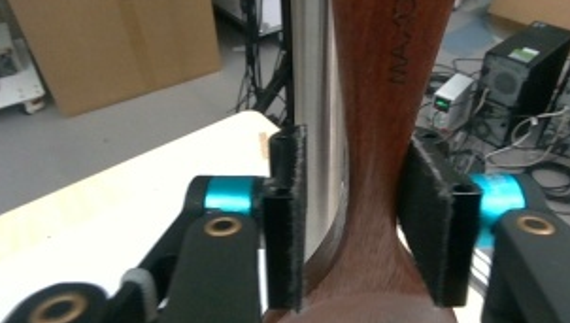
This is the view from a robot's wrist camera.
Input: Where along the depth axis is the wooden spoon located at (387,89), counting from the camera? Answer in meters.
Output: 0.074m
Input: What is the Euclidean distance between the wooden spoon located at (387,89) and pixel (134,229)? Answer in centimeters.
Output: 46.9cm
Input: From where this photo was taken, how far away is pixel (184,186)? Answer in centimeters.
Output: 54.2cm
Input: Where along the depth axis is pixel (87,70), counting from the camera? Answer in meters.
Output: 1.711m
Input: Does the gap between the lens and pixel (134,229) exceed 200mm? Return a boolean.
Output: true
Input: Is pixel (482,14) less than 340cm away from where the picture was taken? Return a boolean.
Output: true
